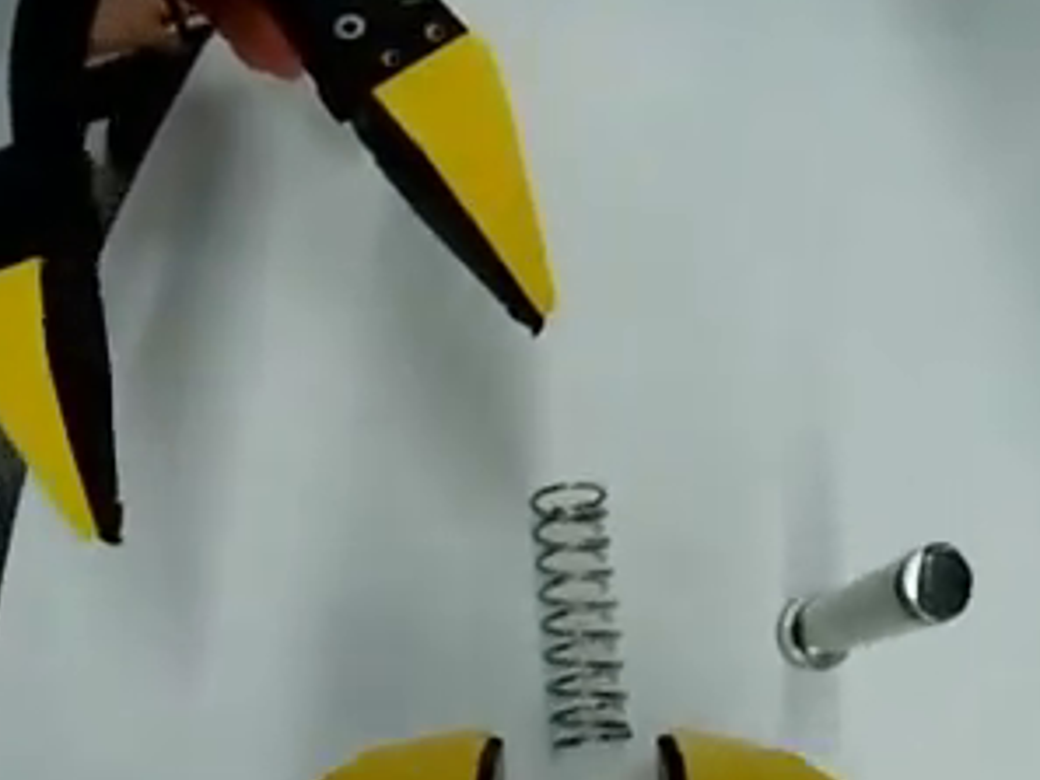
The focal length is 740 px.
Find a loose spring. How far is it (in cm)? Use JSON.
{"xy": [579, 610], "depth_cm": 14.6}
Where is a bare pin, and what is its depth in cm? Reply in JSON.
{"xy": [877, 610], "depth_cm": 9.8}
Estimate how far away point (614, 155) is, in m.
0.198
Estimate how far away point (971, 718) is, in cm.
13.3
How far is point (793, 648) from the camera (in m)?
0.142
